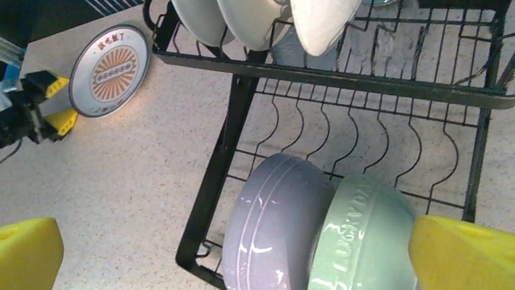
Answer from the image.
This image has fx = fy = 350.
[request] Which side of centre would the pale green bowl at (362, 244) appear on in a copy of this photo wrongly mirrored left-to-right twice, right or left?
[reply] right
[request] If you cut the picture in two and binned the half with the part of the pale green bowl at (362, 244), which half, right or left, did you bin?
[reply] right
